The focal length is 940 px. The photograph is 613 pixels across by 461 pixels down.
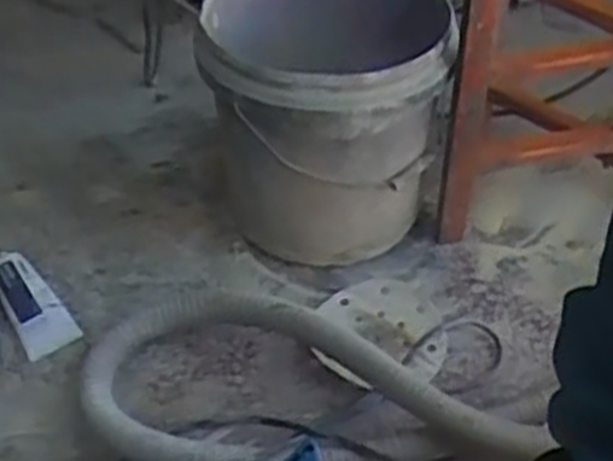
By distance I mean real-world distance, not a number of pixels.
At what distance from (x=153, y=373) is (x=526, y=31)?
802 millimetres

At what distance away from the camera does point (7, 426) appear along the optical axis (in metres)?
0.91

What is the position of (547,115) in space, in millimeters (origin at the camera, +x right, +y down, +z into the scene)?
(305, -146, 1185)

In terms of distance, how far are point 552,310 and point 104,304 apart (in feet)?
1.59

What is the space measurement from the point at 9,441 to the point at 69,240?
0.28m

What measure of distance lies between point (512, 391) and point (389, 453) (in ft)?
0.50

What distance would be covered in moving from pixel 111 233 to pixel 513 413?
510 mm

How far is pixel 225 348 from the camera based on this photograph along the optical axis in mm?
970

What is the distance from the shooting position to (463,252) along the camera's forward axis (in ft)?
3.44

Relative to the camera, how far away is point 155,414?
2.973 ft

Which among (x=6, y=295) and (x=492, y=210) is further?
(x=492, y=210)

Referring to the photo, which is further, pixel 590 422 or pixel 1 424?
pixel 1 424

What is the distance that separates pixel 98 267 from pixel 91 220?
0.08 m

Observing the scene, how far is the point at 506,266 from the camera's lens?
3.465ft

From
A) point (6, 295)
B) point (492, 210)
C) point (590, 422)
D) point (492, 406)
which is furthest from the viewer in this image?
point (492, 210)

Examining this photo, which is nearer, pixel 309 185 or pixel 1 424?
pixel 1 424

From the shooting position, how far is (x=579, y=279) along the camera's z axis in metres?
1.05

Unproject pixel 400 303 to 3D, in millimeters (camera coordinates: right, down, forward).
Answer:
(99, 78, 994)

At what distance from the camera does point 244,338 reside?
3.189 feet

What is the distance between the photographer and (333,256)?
1.05m

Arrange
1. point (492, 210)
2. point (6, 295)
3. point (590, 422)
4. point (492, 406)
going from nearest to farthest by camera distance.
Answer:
point (590, 422) < point (492, 406) < point (6, 295) < point (492, 210)

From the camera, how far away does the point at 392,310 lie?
98.7 centimetres

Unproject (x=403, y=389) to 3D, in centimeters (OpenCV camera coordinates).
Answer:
(9.6, 15.6, 92.0)
